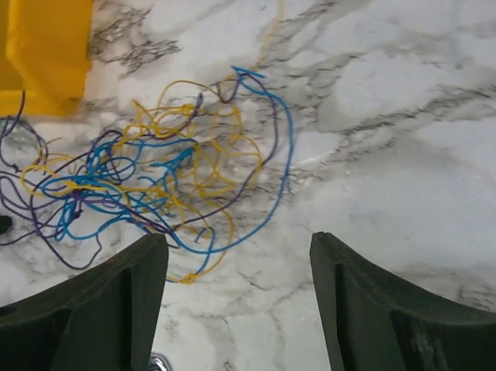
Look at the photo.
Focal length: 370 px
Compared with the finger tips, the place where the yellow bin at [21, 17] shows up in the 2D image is higher.
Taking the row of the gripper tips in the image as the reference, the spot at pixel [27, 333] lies below it.
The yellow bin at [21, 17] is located 29 centimetres from the end effector's fingertips.
